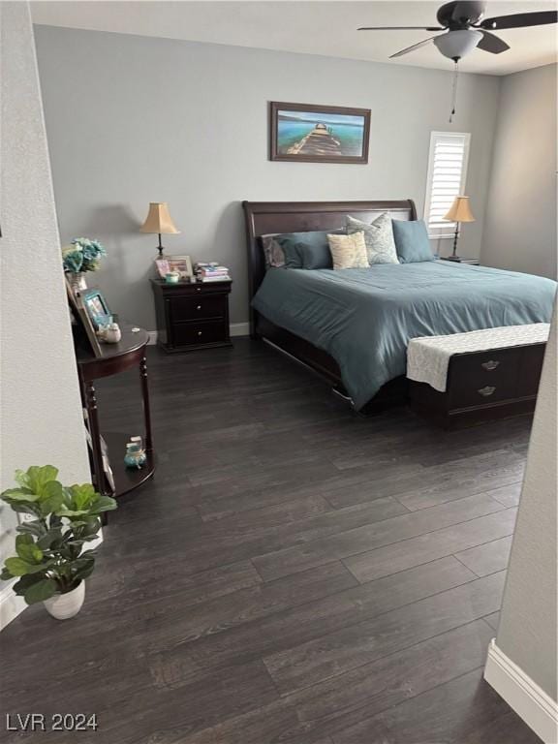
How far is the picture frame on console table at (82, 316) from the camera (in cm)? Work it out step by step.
Endpoints: (65, 274), (93, 356)
Real size: about 36.2 cm
Size in the image = sqrt((93 - 65)^2 + (356 - 274)^2) = 87 px
Focal length: about 510 px
Distance = focal length * real size / size in the image = 510 * 36.2 / 87 = 212.2 cm
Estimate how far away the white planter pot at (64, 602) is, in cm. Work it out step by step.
Endpoints: (44, 608), (85, 587)
Real size: about 16.1 cm
Size in the image = sqrt((85 - 44)^2 + (608 - 587)^2) = 46 px
Distance = focal length * real size / size in the image = 510 * 16.1 / 46 = 178.5 cm
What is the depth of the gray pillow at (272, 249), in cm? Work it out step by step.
Endpoints: (270, 234), (275, 267)
Real size: about 32.9 cm
Size in the image = sqrt((275 - 270)^2 + (267 - 234)^2) = 33 px
Distance = focal length * real size / size in the image = 510 * 32.9 / 33 = 508.5 cm
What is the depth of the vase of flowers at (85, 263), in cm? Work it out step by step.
Endpoints: (81, 237), (81, 291)
Real size: about 23.8 cm
Size in the image = 291 - 237 = 54 px
Distance = focal length * real size / size in the image = 510 * 23.8 / 54 = 224.8 cm
